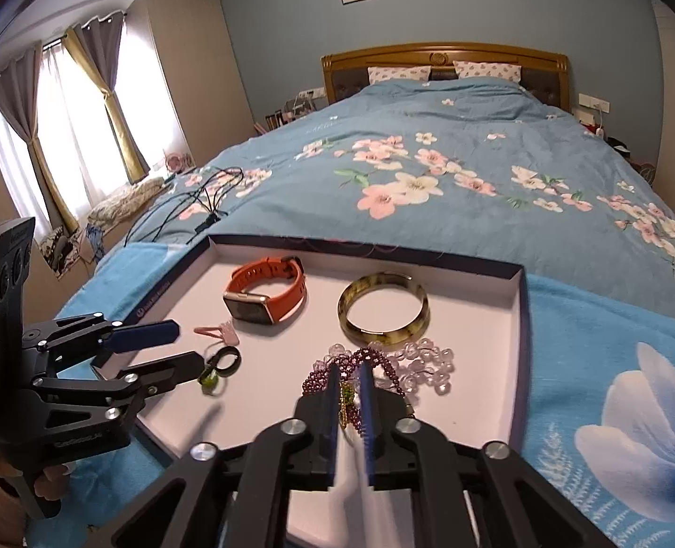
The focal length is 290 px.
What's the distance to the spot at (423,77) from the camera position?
Roughly 152.5 centimetres.
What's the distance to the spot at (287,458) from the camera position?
Roughly 6.3 centimetres.
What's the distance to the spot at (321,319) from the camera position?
Roughly 20.4 centimetres.
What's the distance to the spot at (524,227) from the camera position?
Roughly 35.4 centimetres.
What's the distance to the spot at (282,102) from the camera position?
Roughly 232.7 centimetres.
